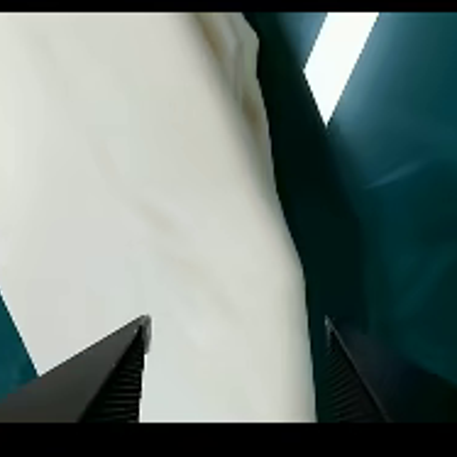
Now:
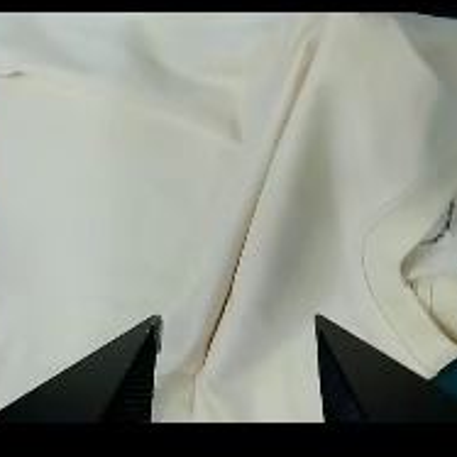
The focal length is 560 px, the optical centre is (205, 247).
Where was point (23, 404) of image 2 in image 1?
on the gripper
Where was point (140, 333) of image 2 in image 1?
on the gripper
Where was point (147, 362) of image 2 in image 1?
on the gripper
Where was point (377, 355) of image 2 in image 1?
on the gripper
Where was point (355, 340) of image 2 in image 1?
on the gripper
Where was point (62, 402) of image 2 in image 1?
on the gripper
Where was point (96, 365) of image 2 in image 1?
on the gripper
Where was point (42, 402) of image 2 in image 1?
on the gripper
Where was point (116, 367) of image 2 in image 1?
on the gripper
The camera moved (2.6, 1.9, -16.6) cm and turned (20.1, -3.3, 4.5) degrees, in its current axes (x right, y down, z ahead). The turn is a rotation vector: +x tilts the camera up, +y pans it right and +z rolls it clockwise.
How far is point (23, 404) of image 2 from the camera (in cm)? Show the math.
Same point in image 1: it moves with the camera, so can't triangulate
Depth by eye ≈ 10.8 cm
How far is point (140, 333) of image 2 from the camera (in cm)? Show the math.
Same point in image 1: it moves with the camera, so can't triangulate
Depth by eye ≈ 15.0 cm
